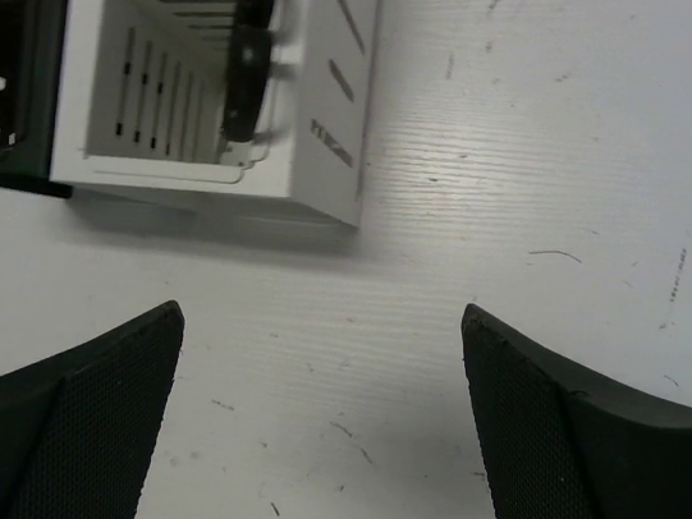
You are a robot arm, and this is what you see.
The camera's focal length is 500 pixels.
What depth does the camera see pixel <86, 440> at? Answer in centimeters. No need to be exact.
9

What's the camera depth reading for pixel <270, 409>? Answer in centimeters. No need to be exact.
32

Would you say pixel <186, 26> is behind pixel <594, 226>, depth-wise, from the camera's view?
no

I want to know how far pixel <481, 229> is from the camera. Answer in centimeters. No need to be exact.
29

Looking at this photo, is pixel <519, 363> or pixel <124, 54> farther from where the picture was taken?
pixel <124, 54>

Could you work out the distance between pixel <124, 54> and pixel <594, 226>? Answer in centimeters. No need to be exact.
26

